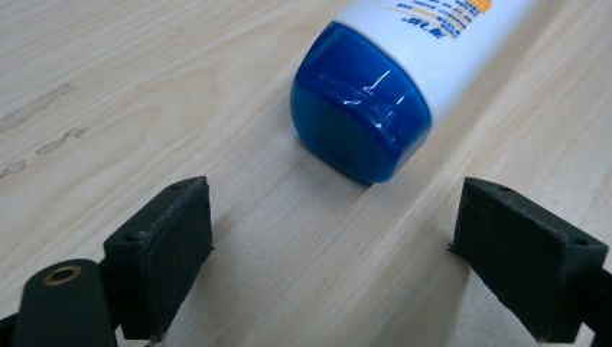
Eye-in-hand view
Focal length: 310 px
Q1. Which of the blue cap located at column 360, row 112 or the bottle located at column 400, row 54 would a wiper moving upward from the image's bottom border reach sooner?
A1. the blue cap

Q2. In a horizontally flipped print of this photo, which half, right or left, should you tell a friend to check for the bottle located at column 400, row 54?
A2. left

